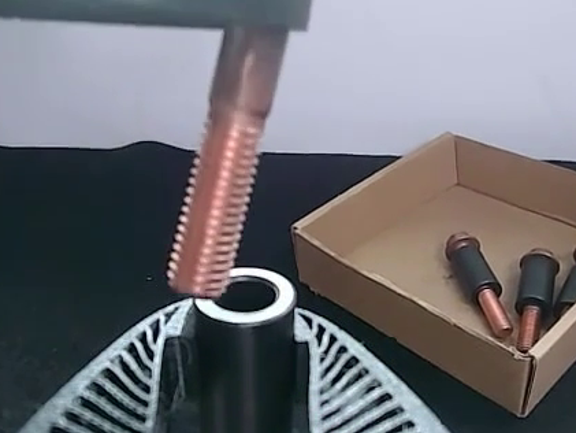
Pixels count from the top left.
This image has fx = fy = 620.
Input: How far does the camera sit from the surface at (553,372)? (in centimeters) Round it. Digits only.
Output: 30
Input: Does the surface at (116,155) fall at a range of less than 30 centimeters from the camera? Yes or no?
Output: No
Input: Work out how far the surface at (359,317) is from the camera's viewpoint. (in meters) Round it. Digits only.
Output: 0.35
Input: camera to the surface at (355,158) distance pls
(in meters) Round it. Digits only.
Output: 0.52
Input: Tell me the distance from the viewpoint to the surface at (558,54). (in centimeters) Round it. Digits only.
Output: 44
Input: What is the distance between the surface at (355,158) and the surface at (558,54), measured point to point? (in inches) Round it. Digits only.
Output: 7
